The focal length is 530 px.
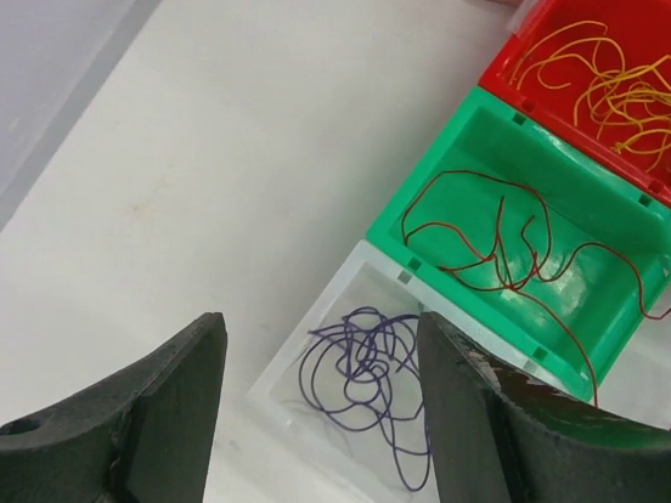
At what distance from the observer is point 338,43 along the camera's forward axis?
42.6cm

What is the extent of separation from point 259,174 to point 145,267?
4.55 inches

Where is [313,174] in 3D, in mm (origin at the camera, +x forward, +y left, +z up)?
(411, 18, 60)

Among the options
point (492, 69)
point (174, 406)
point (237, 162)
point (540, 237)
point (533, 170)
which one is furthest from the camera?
point (237, 162)

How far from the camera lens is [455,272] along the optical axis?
15.28 inches

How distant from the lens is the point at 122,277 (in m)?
0.408

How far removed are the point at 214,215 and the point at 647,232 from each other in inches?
11.90

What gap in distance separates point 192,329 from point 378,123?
320 millimetres

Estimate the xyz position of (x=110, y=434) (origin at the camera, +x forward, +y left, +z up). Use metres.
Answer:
(0.069, 0.030, -0.024)

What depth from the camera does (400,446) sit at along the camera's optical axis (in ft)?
1.222

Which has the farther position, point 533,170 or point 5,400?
point 5,400

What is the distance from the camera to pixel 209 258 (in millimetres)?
406

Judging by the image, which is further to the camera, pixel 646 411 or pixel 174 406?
pixel 646 411

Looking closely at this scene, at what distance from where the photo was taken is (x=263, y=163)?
415mm

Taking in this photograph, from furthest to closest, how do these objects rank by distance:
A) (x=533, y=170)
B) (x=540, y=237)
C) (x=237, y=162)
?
(x=237, y=162), (x=540, y=237), (x=533, y=170)

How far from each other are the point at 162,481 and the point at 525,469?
6.0cm

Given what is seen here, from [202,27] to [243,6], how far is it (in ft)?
0.126

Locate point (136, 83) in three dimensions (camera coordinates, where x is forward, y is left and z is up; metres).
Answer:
(0.431, 0.165, 0.139)

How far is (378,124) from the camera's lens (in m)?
0.414

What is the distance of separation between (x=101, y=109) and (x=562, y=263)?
15.07 inches

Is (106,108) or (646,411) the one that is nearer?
(646,411)

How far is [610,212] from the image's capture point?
34.1 cm

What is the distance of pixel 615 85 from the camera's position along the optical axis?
387 millimetres
